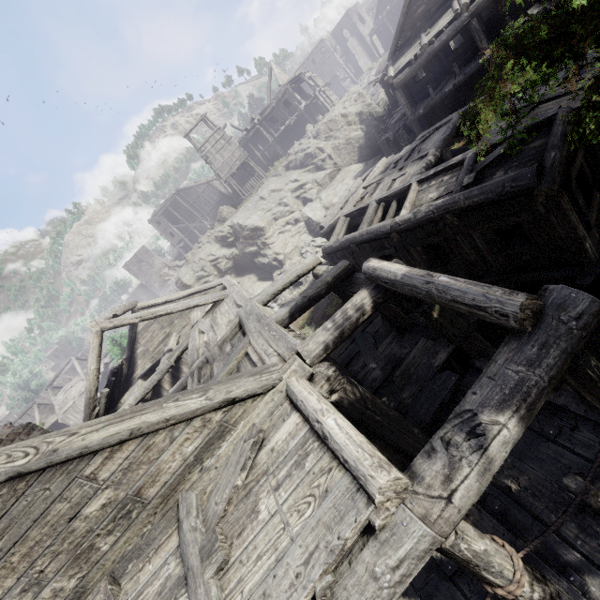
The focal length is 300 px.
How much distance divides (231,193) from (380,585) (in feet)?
146

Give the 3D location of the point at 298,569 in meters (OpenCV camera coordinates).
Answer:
(-0.01, 2.63, 2.92)

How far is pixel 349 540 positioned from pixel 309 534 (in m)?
0.43

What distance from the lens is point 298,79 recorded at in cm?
3500

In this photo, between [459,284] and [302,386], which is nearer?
[459,284]

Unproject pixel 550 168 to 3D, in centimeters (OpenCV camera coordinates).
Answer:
(555, -292, 664)

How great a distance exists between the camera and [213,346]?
8.80 meters

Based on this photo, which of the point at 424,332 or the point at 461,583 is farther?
the point at 424,332

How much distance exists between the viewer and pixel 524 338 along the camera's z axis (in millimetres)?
3197

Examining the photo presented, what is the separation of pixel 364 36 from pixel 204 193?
180 ft

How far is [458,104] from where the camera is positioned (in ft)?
64.6

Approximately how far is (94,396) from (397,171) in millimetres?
16046

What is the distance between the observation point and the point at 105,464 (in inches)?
160

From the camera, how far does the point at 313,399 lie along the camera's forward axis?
13.4 ft

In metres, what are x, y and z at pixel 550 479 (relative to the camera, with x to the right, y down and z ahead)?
(3.50, 2.51, 4.19)

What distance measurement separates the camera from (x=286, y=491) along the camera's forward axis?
3588 mm

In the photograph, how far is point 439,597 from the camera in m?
4.12

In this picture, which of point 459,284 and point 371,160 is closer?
point 459,284

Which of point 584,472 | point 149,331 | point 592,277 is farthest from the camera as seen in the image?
point 149,331

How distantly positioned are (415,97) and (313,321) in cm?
1686

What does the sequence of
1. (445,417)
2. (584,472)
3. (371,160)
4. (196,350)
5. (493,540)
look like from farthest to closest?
1. (371,160)
2. (196,350)
3. (445,417)
4. (584,472)
5. (493,540)

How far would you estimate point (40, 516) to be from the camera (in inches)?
154

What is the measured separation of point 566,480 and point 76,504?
20.0 feet
